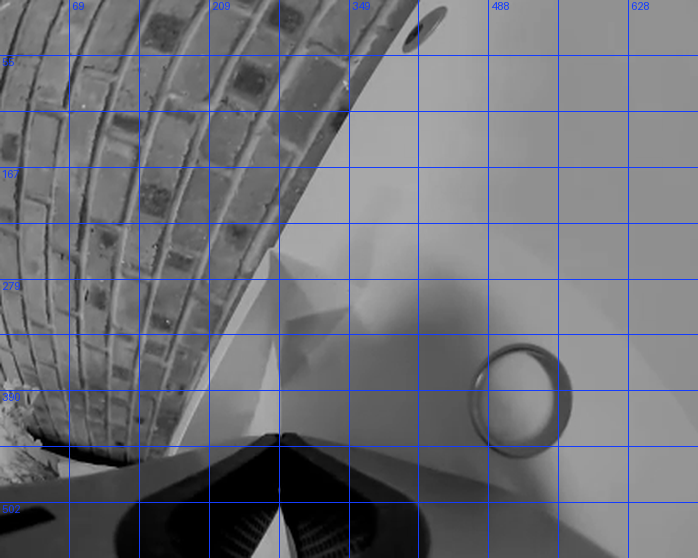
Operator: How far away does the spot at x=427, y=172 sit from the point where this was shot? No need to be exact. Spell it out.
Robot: fourteen centimetres
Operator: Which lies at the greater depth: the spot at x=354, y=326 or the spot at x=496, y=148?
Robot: the spot at x=354, y=326
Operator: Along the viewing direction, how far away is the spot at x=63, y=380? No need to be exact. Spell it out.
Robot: thirty-one centimetres
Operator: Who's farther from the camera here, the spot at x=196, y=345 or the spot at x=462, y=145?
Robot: the spot at x=196, y=345
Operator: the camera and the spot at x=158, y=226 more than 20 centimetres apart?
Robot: yes
